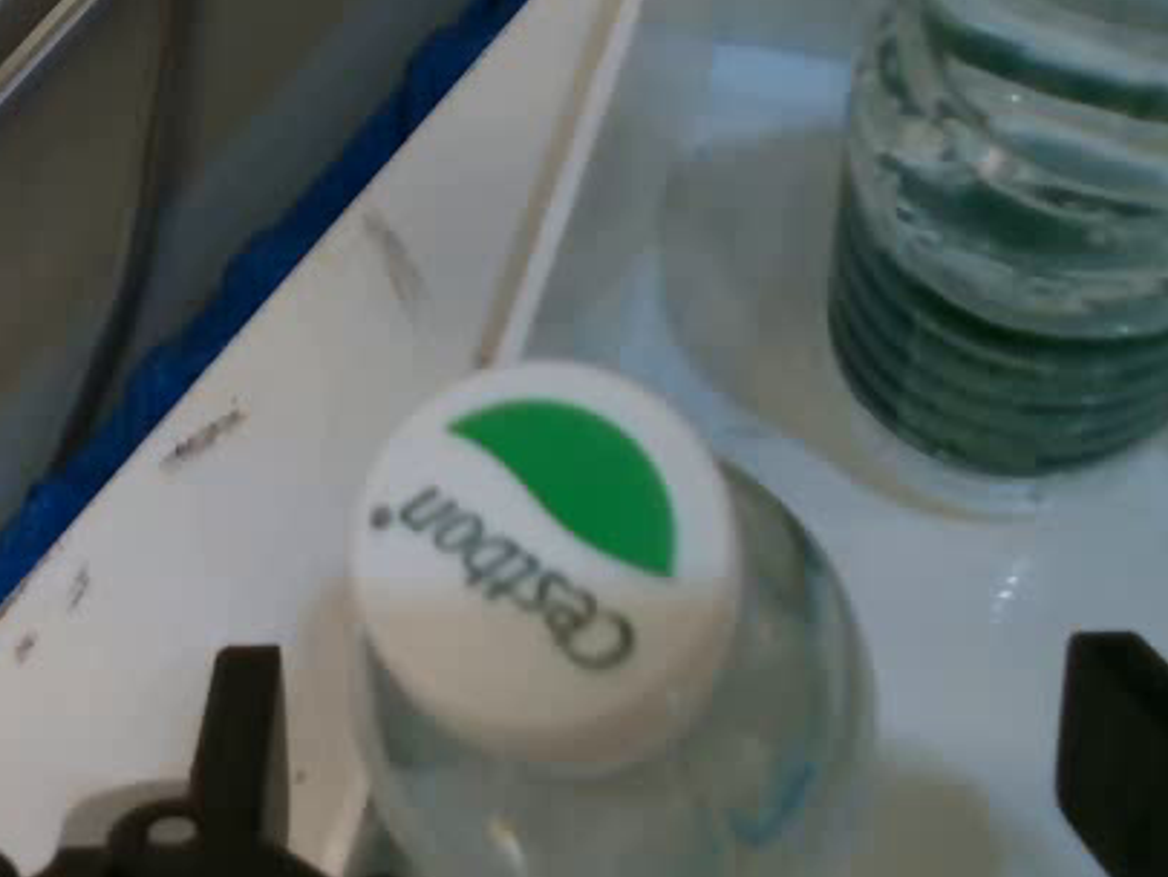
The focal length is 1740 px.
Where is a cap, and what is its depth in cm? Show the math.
Position in the image: (546, 552)
Opposite edges: (546, 364), (546, 763)
Size in pixels = 763 − 364 = 399 px
Physical size ≈ 3.3 cm
Distance from the camera = focal length × physical size ÷ size in pixels = 1740 × 3.3 ÷ 399 = 14.4 cm
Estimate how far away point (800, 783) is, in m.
0.176
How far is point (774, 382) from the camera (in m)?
0.336
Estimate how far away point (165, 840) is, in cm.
13.0
